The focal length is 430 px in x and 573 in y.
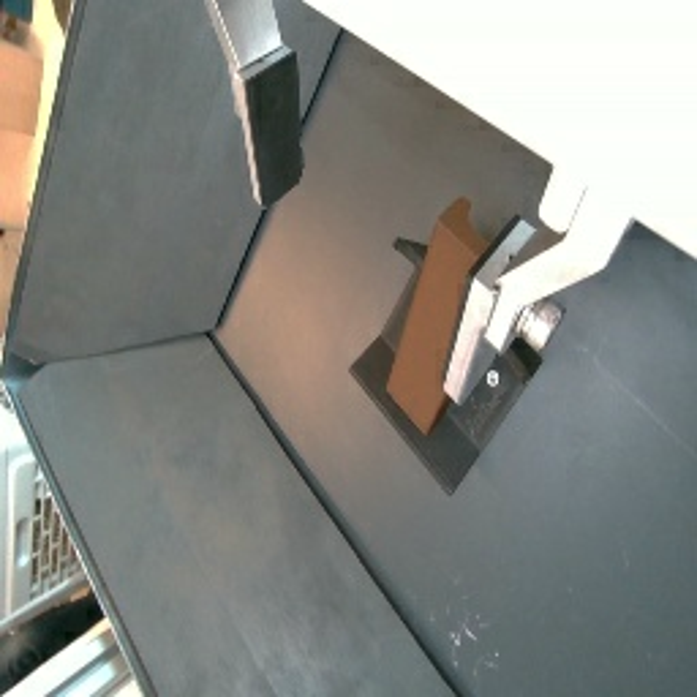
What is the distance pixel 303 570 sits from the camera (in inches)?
16.62

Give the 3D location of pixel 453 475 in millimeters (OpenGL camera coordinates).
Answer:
(93, -79, -351)

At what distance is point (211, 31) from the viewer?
0.39 m

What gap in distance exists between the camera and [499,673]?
1.222 ft

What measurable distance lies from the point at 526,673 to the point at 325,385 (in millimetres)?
266

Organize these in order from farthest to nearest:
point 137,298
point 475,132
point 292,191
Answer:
point 137,298 > point 292,191 > point 475,132

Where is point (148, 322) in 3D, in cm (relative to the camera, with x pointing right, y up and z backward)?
(-22.7, 2.3, -50.1)

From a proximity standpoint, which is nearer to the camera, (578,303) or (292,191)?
(578,303)

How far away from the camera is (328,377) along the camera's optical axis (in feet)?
1.45

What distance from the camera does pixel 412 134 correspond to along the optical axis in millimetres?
380

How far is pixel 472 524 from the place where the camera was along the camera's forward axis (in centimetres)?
37.6

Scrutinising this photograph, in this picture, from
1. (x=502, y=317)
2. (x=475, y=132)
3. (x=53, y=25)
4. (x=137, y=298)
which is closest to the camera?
(x=502, y=317)

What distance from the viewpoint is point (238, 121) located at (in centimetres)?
42.4

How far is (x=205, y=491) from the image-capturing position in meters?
0.45

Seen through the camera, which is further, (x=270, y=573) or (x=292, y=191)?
(x=292, y=191)

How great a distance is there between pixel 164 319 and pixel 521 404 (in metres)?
0.39

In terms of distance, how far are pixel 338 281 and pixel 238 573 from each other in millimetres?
240

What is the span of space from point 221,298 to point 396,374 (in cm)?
24.2

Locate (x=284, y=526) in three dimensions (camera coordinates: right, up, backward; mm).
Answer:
(-58, -138, -438)

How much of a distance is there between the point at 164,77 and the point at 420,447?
0.35 m

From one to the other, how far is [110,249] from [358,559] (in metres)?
0.36

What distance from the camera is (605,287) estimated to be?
0.31 meters

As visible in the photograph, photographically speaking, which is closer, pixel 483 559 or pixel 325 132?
pixel 483 559
